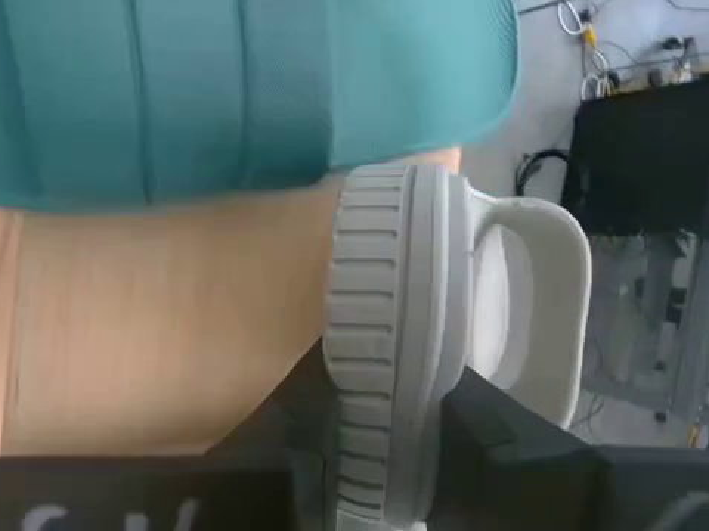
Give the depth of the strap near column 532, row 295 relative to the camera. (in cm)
16.8 cm.
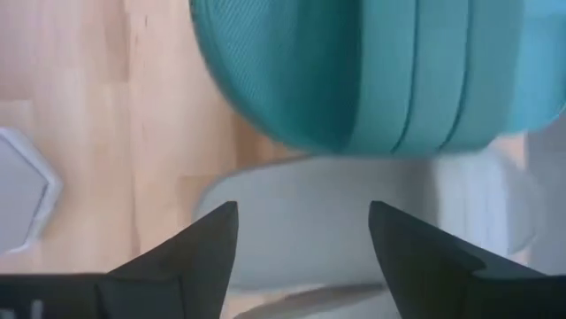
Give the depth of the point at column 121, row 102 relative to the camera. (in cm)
30.5 cm.
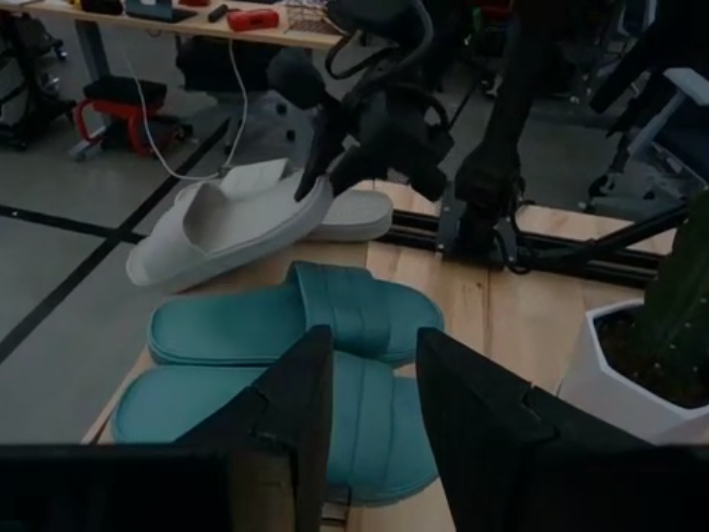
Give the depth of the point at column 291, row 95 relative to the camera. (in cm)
38.6 cm.
